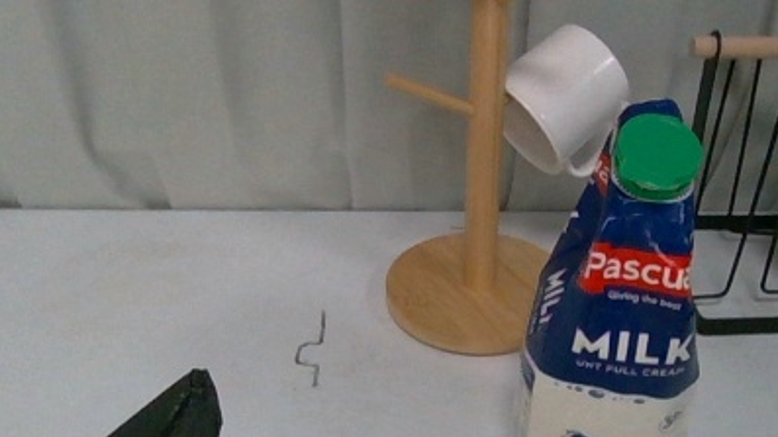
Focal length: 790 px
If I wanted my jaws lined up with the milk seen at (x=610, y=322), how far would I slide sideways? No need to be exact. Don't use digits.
two inches right
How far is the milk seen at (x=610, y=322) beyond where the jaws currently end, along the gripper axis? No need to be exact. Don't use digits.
six inches
